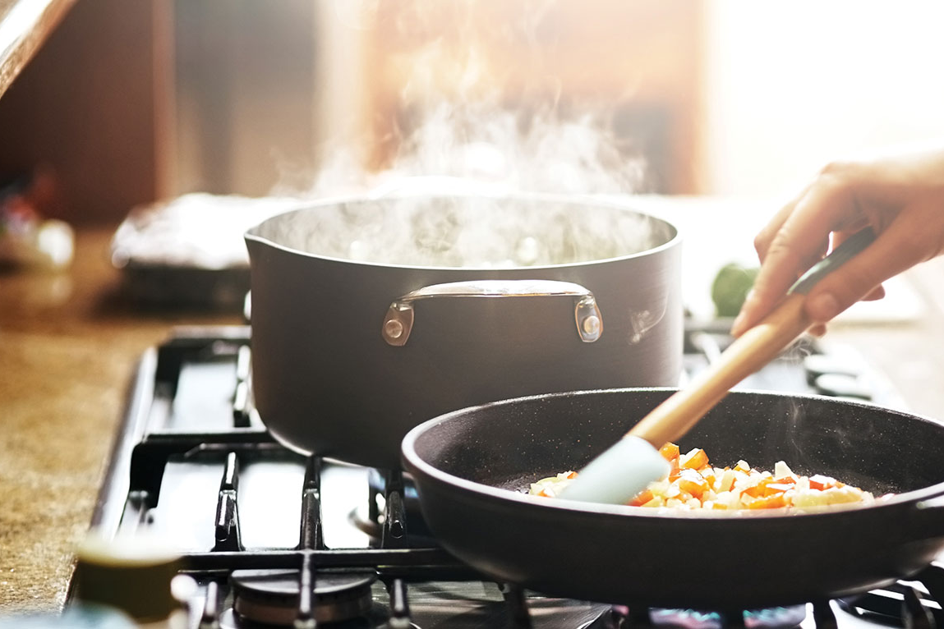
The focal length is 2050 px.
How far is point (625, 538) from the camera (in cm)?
93.4
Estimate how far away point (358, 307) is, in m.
1.11
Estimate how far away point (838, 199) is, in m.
1.11
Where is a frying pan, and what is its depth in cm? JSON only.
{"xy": [706, 544], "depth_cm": 93.7}
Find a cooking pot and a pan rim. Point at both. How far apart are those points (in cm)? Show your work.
Cooking pot: at (451, 311), depth ~ 110.7 cm
Pan rim: at (684, 514), depth ~ 93.7 cm
Gap in the image plane ~ 16.3 cm
Depth gap = 110.7 - 93.7 = 17.0 cm
Straight-line distance = sqrt(gap in the image plane**2 + depth gap**2) = sqrt(16.3**2 + 17.0**2) = 23.6 cm
